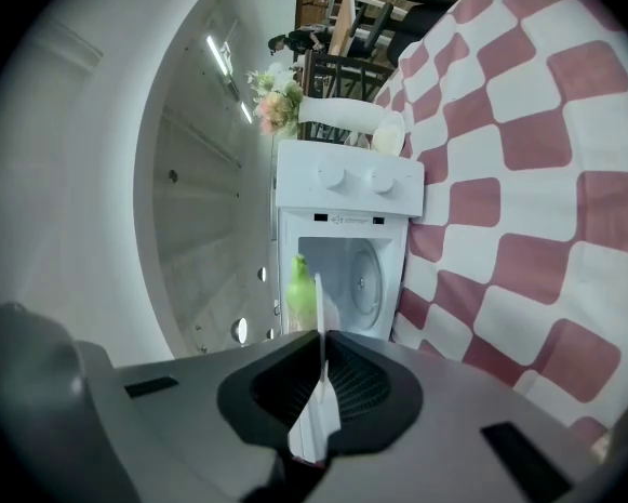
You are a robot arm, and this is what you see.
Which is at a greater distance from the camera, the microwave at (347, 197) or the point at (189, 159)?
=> the point at (189, 159)
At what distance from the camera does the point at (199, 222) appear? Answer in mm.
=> 3232 millimeters
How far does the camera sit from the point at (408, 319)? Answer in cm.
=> 29.1 centimeters
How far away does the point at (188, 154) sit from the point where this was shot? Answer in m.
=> 2.512 meters
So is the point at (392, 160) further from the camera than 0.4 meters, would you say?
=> no
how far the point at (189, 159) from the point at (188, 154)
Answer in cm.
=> 10.9 centimeters
